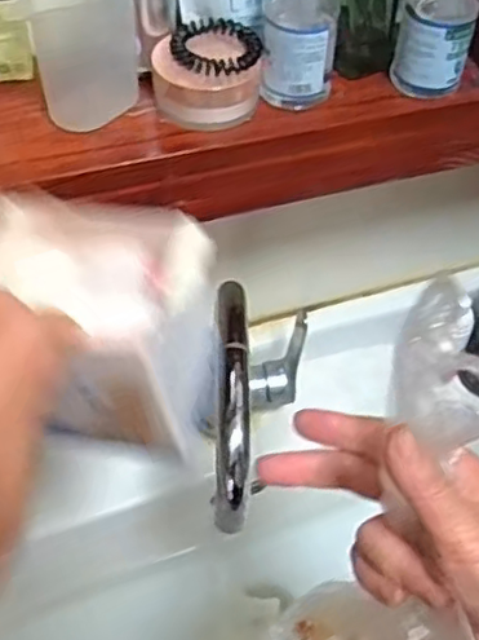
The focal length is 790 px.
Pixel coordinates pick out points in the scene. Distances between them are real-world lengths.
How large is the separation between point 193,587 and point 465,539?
24.57 inches

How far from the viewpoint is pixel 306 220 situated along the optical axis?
96.7 cm

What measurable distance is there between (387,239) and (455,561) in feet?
2.13

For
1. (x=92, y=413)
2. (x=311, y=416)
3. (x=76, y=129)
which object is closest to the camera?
(x=92, y=413)

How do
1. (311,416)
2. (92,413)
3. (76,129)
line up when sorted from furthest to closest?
(76,129), (311,416), (92,413)

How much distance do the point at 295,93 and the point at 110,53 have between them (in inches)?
4.35

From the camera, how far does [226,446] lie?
0.53 meters

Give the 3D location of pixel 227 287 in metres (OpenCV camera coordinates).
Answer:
(-0.008, -0.026, 0.604)

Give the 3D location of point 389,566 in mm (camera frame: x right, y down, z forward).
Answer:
(69, 111, 376)

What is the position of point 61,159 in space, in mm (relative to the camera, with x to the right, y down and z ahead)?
(-99, -90, 438)

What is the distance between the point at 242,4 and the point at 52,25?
11.6cm

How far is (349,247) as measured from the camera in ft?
3.19

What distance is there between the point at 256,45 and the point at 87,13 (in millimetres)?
100

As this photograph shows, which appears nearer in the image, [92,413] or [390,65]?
[92,413]

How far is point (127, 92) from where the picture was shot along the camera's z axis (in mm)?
463

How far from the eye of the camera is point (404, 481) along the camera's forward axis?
0.33 metres

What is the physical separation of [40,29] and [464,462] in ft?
1.02

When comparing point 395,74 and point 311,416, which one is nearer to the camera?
point 311,416

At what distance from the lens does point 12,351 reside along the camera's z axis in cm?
26.4

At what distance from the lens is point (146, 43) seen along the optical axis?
1.540ft

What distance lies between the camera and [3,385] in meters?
0.26

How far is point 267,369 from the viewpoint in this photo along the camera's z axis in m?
0.75
